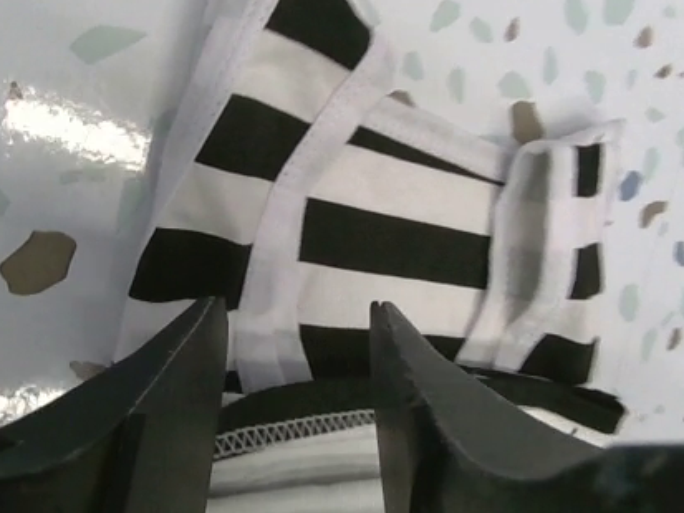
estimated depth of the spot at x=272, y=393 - 18.0 centimetres
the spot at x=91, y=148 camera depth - 16.2 centimetres
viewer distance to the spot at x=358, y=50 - 17.1 centimetres
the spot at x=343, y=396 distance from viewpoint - 19.0 centimetres
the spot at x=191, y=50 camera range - 17.0 centimetres
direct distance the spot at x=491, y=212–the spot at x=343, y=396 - 9.3 centimetres
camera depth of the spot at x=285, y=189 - 18.4 centimetres
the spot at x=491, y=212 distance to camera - 23.9 centimetres
